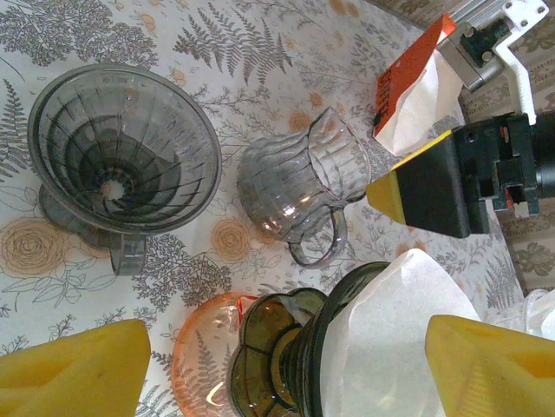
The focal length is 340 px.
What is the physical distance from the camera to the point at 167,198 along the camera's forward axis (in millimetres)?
230

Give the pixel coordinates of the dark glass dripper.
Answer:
[299, 347]

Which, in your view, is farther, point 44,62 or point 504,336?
point 44,62

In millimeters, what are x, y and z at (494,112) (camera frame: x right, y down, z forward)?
(465, -209, 726)

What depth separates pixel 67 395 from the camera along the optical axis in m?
0.061

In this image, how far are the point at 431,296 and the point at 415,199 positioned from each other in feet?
0.203

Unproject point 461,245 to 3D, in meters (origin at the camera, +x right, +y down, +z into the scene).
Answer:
(0.300, 0.060, 0.556)

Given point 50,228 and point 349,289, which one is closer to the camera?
point 349,289

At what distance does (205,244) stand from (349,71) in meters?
0.356

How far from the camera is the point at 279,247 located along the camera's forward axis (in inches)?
13.30

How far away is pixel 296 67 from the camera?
43.1 centimetres

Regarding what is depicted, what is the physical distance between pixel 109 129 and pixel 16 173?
0.069m

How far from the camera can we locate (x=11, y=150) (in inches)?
8.97

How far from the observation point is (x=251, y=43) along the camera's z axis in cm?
39.5

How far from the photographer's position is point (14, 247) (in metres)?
0.214

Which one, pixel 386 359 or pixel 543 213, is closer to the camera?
pixel 386 359

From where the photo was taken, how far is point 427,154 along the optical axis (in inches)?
7.58

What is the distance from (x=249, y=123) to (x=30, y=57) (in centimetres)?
19.0
